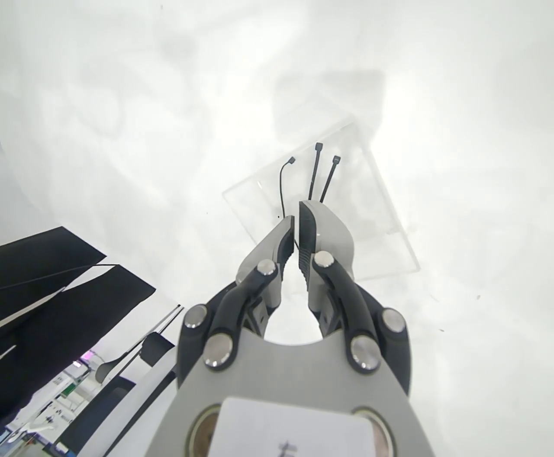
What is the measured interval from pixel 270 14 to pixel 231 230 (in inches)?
6.42

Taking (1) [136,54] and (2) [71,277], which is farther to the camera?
(2) [71,277]

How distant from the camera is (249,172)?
0.525 ft

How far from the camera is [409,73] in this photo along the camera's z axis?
10.6cm

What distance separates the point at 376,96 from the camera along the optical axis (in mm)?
114

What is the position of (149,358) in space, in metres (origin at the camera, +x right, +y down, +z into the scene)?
(-0.763, 0.771, 1.023)

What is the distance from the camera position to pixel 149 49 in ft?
0.468

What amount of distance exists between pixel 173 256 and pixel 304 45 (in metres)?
0.256

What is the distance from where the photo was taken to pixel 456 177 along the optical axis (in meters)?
0.119

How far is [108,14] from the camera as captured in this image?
14.1 cm

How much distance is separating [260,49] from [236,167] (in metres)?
0.081

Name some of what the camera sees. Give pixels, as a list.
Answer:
- clear flat tray [381, 209]

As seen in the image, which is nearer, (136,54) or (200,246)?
(136,54)

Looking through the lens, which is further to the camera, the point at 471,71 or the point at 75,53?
the point at 75,53

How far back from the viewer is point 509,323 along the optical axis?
0.485ft

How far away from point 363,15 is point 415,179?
9.6 centimetres

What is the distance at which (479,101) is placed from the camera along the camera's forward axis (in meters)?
0.102

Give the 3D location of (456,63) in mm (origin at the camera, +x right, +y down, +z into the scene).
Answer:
(83, -77, 99)
